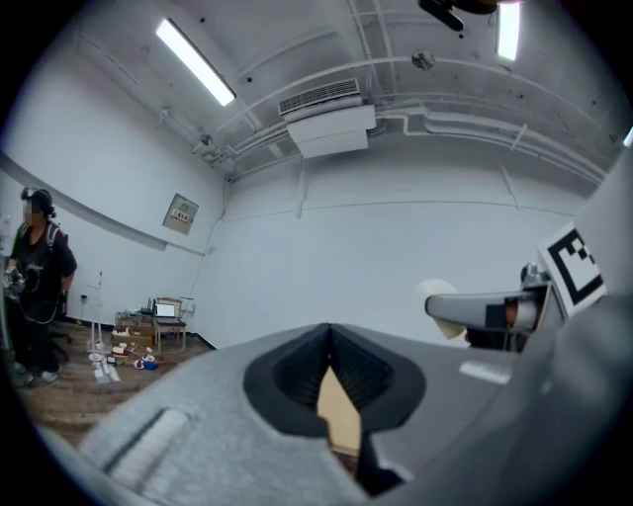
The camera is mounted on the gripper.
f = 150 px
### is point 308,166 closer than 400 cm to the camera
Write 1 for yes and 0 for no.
1

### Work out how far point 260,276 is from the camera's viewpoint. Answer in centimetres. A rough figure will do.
160 cm

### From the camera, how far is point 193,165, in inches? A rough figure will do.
66 in

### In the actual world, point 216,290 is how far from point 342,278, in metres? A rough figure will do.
1.74 m

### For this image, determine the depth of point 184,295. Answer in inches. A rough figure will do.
68 in

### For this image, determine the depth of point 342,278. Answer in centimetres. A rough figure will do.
129 cm

